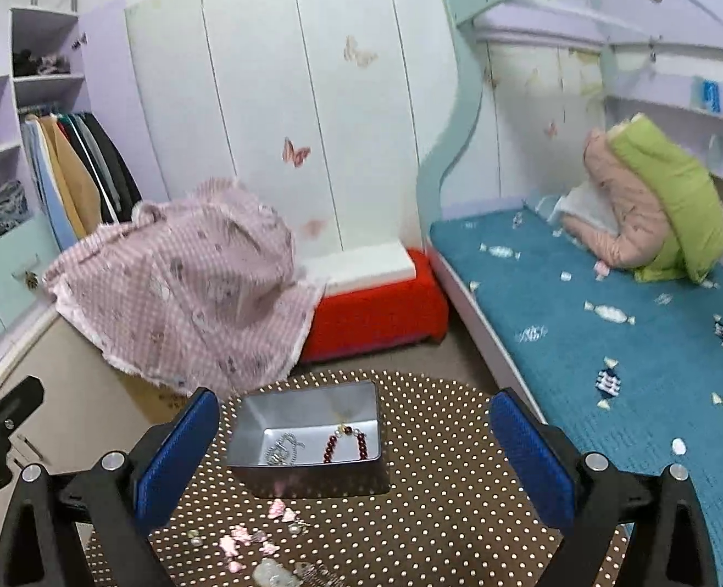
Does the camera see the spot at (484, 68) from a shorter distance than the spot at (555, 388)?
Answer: no
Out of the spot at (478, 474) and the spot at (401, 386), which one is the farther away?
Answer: the spot at (401, 386)
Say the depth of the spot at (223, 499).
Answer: 291 millimetres
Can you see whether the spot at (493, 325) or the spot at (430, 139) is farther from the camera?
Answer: the spot at (430, 139)
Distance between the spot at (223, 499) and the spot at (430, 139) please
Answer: 1452 millimetres
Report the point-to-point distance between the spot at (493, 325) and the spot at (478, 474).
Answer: 688 millimetres
